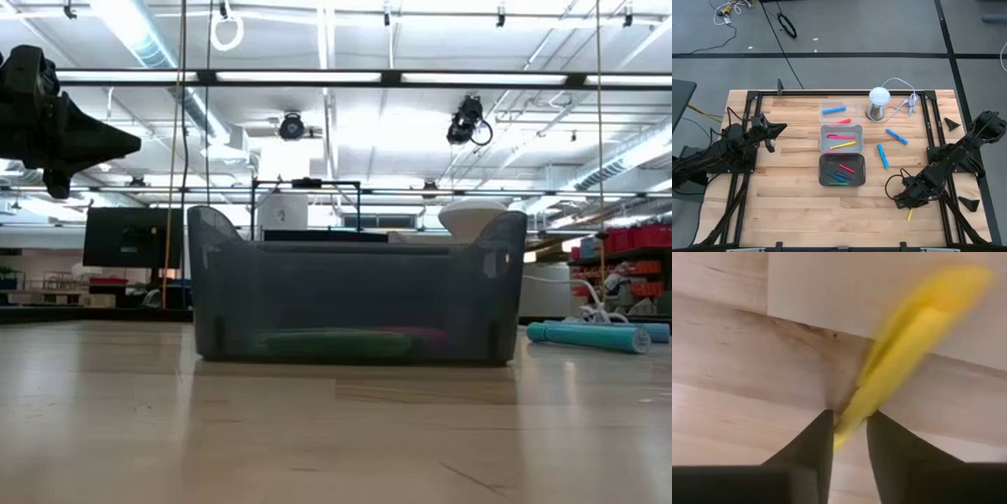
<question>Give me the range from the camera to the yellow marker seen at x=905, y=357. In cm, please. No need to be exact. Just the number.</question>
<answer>8</answer>
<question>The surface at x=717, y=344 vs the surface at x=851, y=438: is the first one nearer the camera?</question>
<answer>yes</answer>
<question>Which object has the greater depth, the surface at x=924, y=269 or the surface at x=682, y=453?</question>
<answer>surface at x=682, y=453</answer>
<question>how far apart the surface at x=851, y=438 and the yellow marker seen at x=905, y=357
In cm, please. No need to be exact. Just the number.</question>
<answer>6</answer>
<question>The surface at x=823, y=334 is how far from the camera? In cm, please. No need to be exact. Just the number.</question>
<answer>8</answer>
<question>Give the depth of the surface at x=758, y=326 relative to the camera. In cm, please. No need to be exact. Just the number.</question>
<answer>8</answer>
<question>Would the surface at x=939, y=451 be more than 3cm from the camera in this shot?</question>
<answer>yes</answer>
